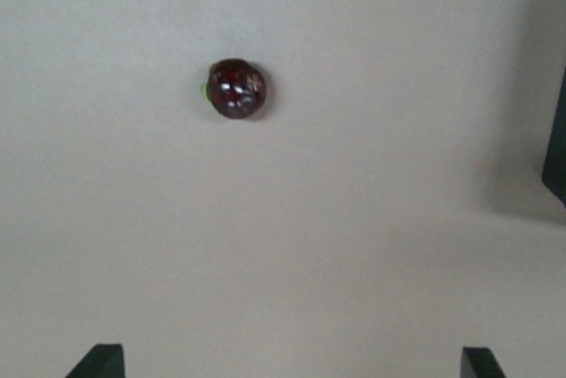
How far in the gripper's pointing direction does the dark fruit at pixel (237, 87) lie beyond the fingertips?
About 0.399 meters along the axis.
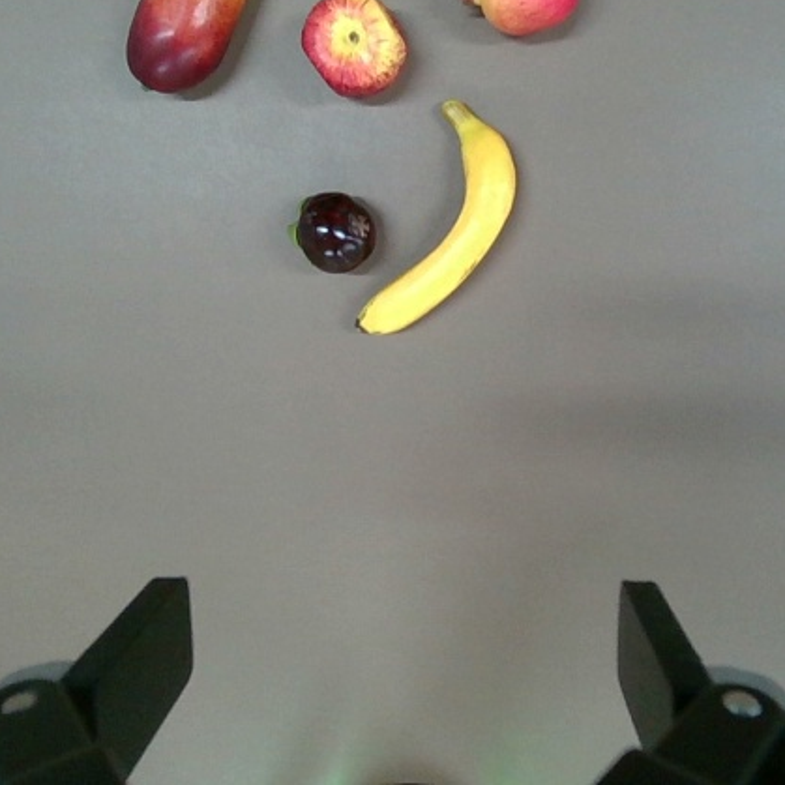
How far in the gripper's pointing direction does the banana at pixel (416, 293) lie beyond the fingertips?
About 0.401 meters along the axis.
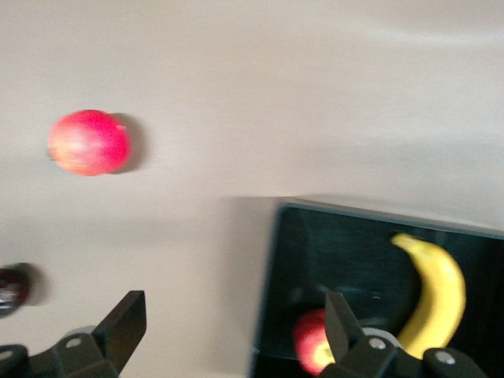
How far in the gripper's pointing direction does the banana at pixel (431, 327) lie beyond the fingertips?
About 0.194 meters along the axis.
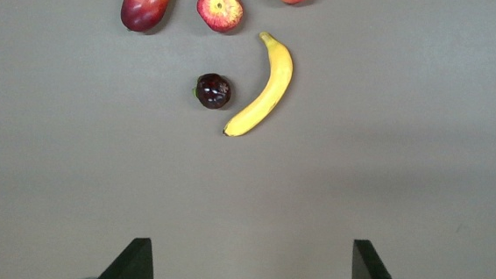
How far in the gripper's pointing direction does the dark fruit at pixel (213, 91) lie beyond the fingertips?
About 0.409 meters along the axis.
